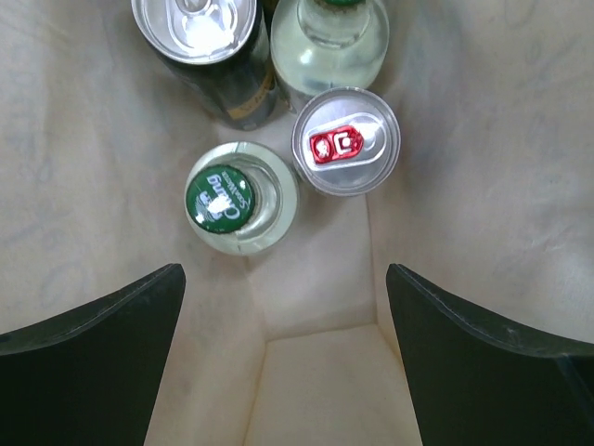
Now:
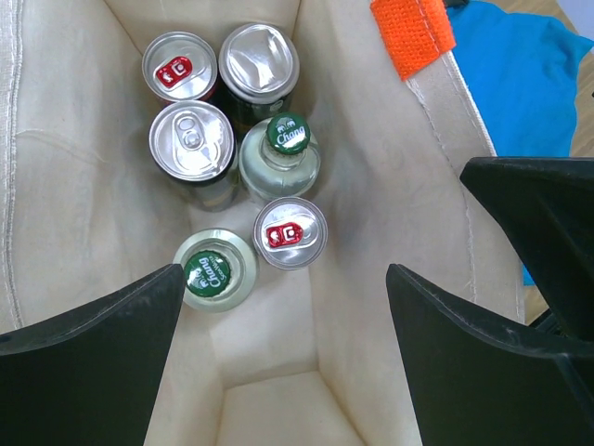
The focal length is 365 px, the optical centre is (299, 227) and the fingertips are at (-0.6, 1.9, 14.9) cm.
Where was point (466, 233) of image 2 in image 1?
out of view
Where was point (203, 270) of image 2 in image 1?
[214, 194]
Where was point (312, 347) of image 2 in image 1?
[369, 296]
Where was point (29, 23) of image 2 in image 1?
out of view
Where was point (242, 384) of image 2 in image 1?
[286, 337]
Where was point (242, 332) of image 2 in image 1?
[286, 276]
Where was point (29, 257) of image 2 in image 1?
out of view
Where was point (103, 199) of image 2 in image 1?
[71, 98]
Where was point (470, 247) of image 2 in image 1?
out of view
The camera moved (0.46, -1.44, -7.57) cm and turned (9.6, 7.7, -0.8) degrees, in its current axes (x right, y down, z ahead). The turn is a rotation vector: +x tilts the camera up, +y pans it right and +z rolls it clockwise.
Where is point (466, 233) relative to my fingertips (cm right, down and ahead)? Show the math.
Match in image 1: out of view, so can't triangulate
Depth ~ 16.8 cm
Right of the camera = (x - centre x) * depth / focal length = (466 - 299) * 16.8 / 365 = 7.7 cm
Down from the camera = (y - centre y) * depth / focal length = (233 - 227) * 16.8 / 365 = 0.3 cm
Offset = (right, down, depth) - fingertips = (7.7, 0.3, 16.8) - (-0.6, 1.9, 14.9) = (8.3, -1.6, 1.9) cm
Between the fingers? no
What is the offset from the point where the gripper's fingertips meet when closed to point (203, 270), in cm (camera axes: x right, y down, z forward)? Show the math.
Match in image 1: (214, 194)
Lens distortion: small
Without the rotation = (214, 194) rotated by (-9.6, -7.7, 0.8) degrees = (160, 254)
Shift in x = 160 - 203 = -43 px
Pixels from centre = 160 - 299 = -139 px
Depth = (focal length * move right - pixels from centre * move ahead) / shift = (365 * 0.46 - (-139) * (-7.57)) / (-43) = (167.9 - 1052.23) / (-43) = -884.33 / (-43) = 20.6 cm
Right of the camera = (x - centre x) * depth / focal length = (203 - 299) * 20.6 / 365 = -5.4 cm
Down from the camera = (y - centre y) * depth / focal length = (270 - 227) * 20.6 / 365 = 2.4 cm
Offset = (right, down, depth) - fingertips = (-5.4, 2.4, 20.6) - (-0.6, 1.9, 14.9) = (-4.8, 0.5, 5.7) cm
Between the fingers? no
